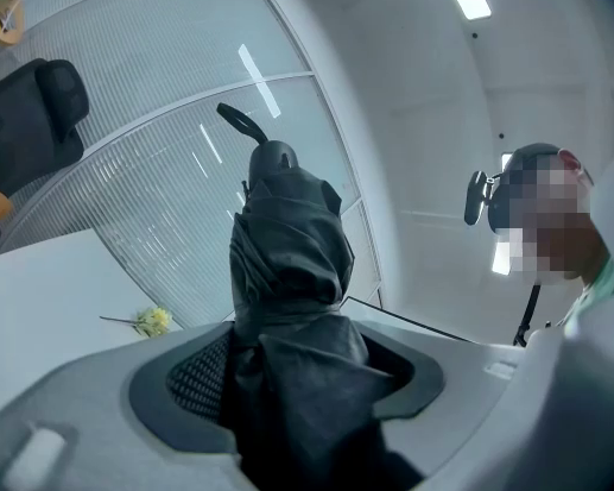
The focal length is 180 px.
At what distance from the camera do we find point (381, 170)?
1.875 m

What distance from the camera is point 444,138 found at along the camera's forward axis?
152.0 cm

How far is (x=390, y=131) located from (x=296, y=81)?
138.3cm

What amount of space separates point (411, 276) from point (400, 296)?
1.324 ft

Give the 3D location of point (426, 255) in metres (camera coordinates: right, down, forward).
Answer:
(1.688, 0.145, 2.310)

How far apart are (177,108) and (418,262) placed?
10.036 feet

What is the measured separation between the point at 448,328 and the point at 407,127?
3.121 meters

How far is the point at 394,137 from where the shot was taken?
184.9cm

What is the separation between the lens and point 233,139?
32.66 inches

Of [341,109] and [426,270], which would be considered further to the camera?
[426,270]

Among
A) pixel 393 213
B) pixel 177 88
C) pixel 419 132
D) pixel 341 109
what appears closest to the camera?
pixel 177 88

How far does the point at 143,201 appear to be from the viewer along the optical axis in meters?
0.611

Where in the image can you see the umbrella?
[289,293]

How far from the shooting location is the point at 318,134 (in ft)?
3.948

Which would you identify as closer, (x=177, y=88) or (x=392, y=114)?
(x=177, y=88)

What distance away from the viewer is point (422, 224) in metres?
2.161

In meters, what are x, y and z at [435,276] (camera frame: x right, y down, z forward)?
(1.883, 0.463, 2.361)

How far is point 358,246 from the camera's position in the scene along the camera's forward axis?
5.674ft
